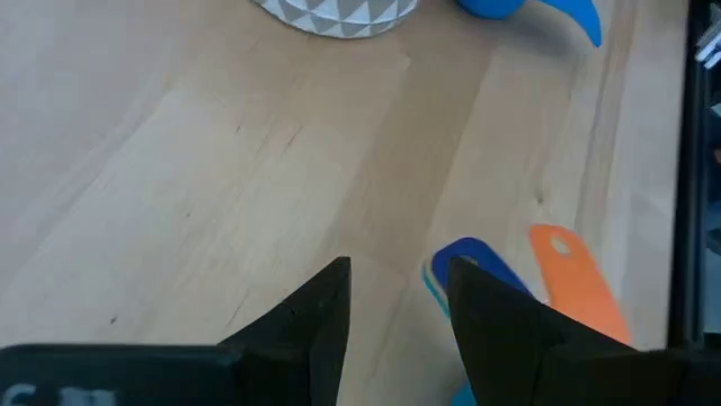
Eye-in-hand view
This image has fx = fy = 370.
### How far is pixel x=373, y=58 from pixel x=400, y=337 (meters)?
0.153 m

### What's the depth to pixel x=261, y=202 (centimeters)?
16.5 cm

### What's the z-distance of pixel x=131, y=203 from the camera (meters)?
0.146 m

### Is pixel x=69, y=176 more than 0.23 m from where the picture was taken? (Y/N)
N

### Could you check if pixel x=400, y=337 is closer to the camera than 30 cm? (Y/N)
Y

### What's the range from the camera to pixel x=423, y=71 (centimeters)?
22.1 cm

